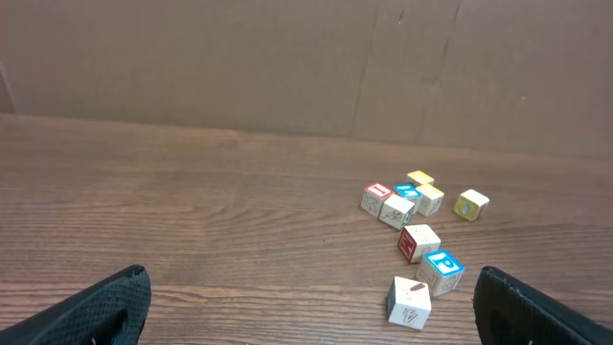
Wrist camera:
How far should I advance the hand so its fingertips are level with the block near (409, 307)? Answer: around 116 millimeters
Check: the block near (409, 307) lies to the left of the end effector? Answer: no
